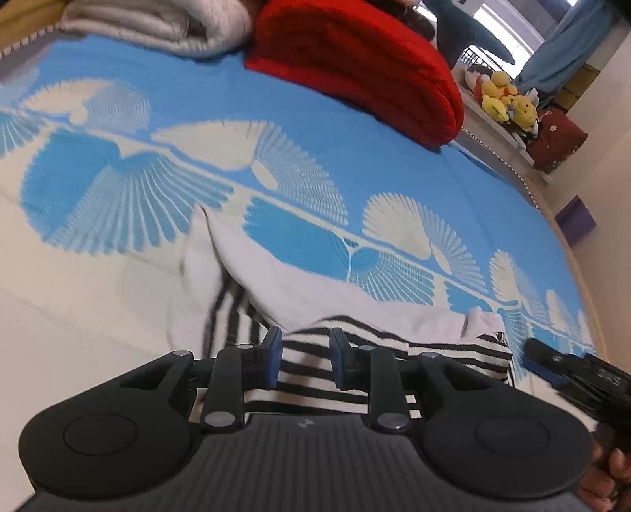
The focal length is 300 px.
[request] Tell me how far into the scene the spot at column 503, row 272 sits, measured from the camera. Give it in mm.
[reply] 523 millimeters.
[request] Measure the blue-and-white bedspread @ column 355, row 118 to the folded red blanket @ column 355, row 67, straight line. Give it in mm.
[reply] 124 millimeters.
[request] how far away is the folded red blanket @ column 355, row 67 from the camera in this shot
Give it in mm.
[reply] 541 millimeters.
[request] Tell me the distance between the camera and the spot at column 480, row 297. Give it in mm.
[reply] 434 millimeters.
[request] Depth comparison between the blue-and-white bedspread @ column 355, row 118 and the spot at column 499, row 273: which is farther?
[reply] The blue-and-white bedspread @ column 355, row 118.
